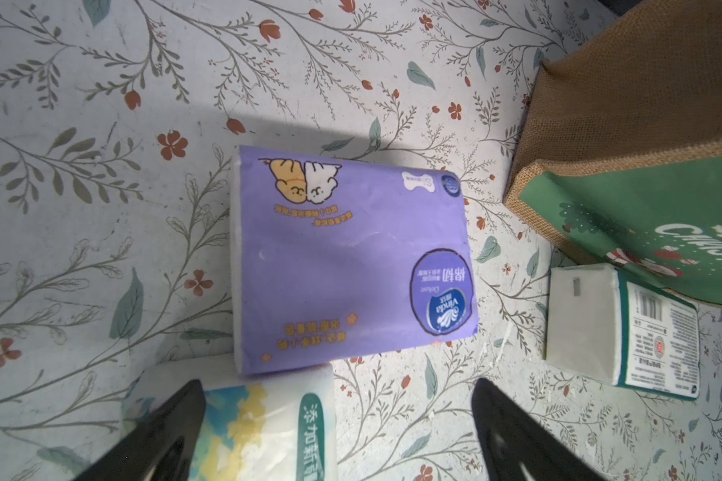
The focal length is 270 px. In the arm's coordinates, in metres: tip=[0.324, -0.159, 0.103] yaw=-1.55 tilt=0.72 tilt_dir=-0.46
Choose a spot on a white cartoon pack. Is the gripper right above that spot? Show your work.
White cartoon pack: at (260, 428)
Going straight down, the gripper lands at: (311, 367)
Offset right in the picture: about -0.021 m
Offset up in the picture: about -0.020 m
Picture right, in the arm's axes = (cos(yaw), sin(yaw)) = (cos(-1.55), sin(-1.55)) = (0.021, -1.000)
Picture up, in the arm's axes = (-sin(yaw), cos(yaw)) = (1.000, 0.021)
Move = offset right * picture right + offset up * picture up = -0.021 * (0.021, -1.000) + (-0.020) * (1.000, 0.021) = (-0.020, 0.021) m
New position = tip + move = (0.324, -0.159) + (-0.020, 0.021) = (0.304, -0.138) m
Distance to move = sqrt((-0.020)^2 + 0.021^2) = 0.029 m
Lined up (within 0.02 m)? 0.029 >= 0.02, so no
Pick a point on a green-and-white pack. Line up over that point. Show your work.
Green-and-white pack: at (619, 328)
Going straight down, the gripper lands at: (311, 367)
Offset right in the picture: about 0.256 m
Offset up in the picture: about 0.002 m
Picture right, in the arm's axes = (cos(yaw), sin(yaw)) = (cos(-1.55), sin(-1.55)) = (0.021, -1.000)
Picture up, in the arm's axes = (-sin(yaw), cos(yaw)) = (1.000, 0.021)
Move = offset right * picture right + offset up * picture up = 0.256 * (0.021, -1.000) + 0.002 * (1.000, 0.021) = (0.007, -0.256) m
New position = tip + move = (0.324, -0.159) + (0.007, -0.256) = (0.331, -0.415) m
Distance to move = sqrt(0.007^2 + (-0.256)^2) = 0.256 m
Lined up already (within 0.02 m)? 0.256 >= 0.02, so no
